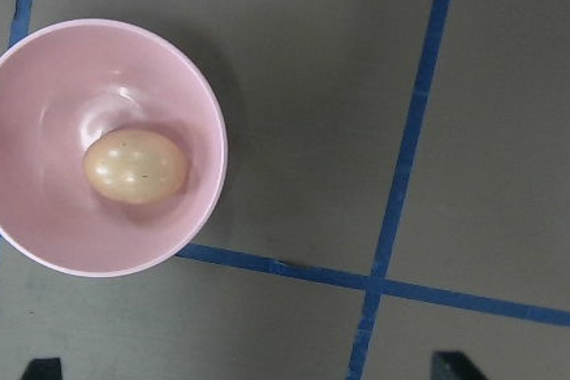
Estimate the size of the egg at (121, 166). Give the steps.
Physical size ≈ 5.8 cm
Endpoints: (83, 166), (188, 166)
Size in pixels = 188 - 83 = 105 px
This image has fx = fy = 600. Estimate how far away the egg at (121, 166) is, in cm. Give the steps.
Distance = focal length · physical size / size in pixels = 600 · 5.8 / 105 = 33.1 cm
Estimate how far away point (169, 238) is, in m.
0.341
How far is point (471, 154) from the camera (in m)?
0.364
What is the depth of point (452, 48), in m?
0.356
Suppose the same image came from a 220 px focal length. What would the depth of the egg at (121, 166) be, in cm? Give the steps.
Distance = focal length · physical size / size in pixels = 220 · 5.8 / 105 = 12.2 cm
